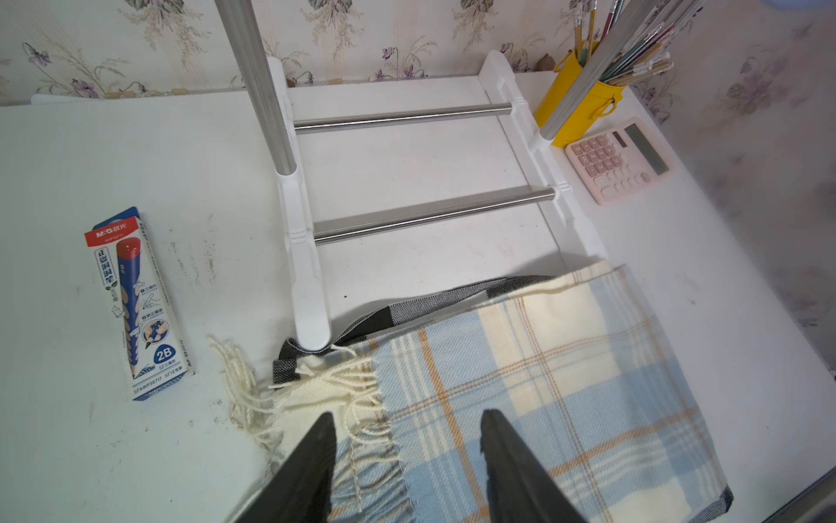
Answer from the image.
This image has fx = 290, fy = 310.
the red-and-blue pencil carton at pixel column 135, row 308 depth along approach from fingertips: 7.1 inches
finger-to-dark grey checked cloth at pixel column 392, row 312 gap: 9.8 inches
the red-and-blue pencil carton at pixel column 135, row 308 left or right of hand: left
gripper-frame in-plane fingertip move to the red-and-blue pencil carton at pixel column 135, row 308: 11.0 inches to the left, 3.4 inches down
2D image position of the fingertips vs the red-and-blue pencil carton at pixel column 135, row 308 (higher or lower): lower
